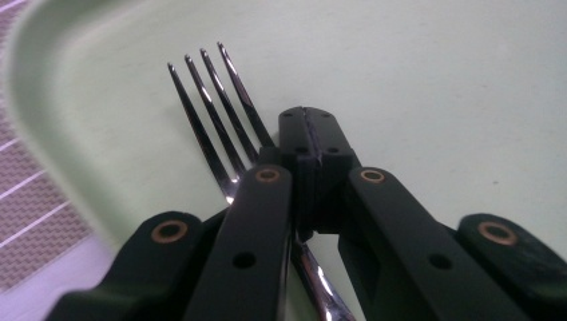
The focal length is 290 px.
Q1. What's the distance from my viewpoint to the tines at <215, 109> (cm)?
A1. 10.3 cm

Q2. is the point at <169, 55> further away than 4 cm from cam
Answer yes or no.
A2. yes

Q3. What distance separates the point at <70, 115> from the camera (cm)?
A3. 9.2 cm

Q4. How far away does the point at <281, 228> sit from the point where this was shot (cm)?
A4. 6.1 cm

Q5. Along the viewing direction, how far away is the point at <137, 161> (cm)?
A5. 9.6 cm

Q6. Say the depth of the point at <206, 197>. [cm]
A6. 10.0 cm

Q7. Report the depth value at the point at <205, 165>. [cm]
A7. 10.1 cm

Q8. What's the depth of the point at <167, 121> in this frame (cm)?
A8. 9.9 cm

